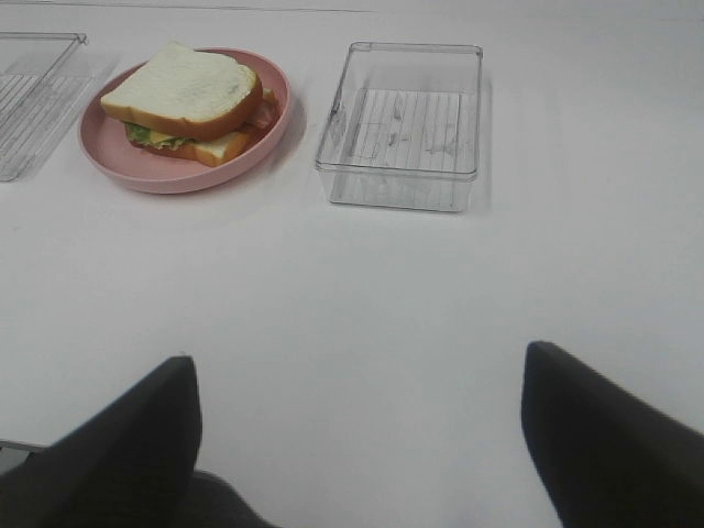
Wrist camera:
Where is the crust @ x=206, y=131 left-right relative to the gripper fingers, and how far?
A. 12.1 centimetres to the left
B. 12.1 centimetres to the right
A. 12.1 centimetres to the left
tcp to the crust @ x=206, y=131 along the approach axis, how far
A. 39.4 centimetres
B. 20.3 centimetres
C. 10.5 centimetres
A. 39.4 centimetres
